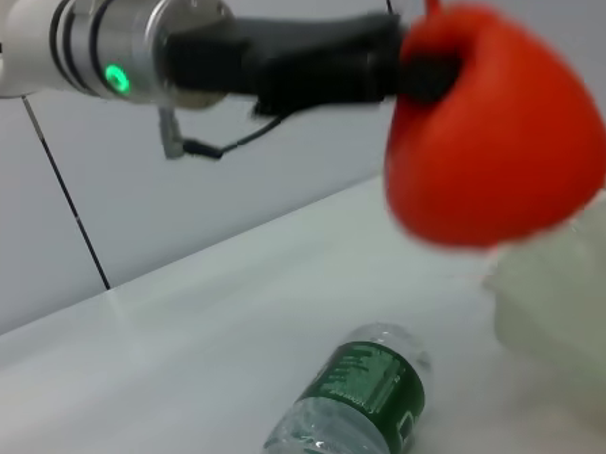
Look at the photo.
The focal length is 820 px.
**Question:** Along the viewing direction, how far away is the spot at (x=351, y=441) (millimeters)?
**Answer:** 391 mm.

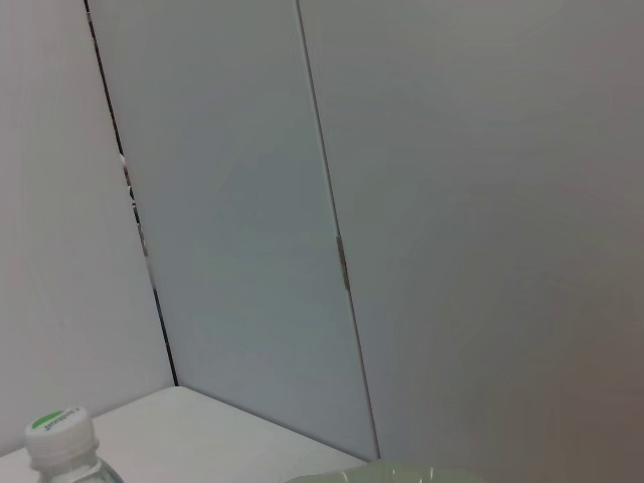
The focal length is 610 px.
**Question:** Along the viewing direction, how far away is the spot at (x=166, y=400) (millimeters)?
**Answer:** 797 mm.

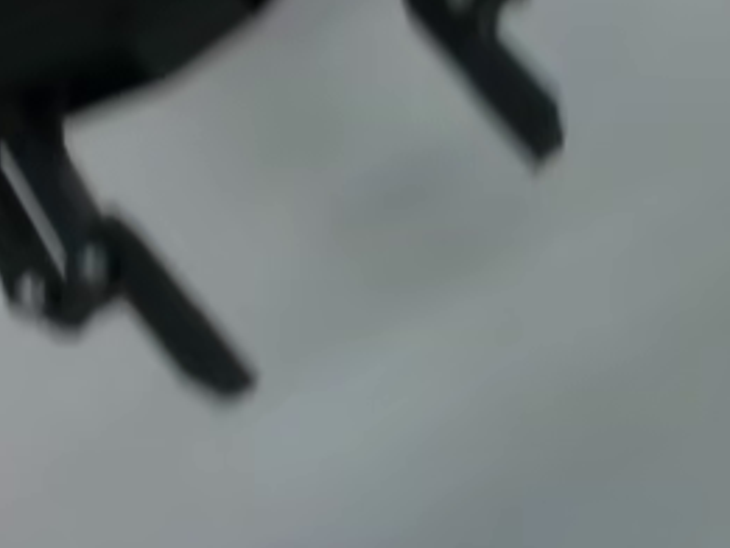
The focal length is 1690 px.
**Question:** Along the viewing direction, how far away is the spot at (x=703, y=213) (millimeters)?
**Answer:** 361 mm.

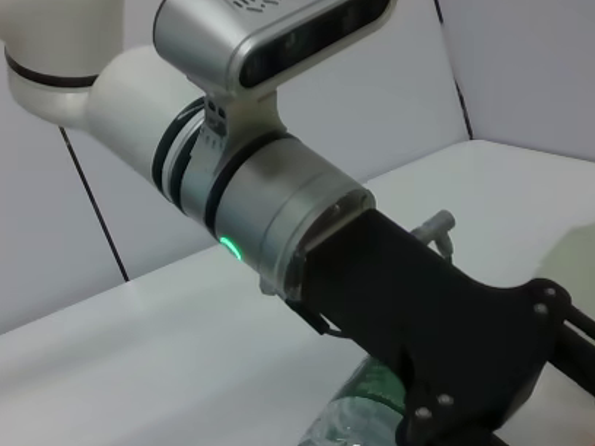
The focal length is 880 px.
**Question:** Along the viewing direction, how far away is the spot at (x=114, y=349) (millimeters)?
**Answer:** 721 mm.

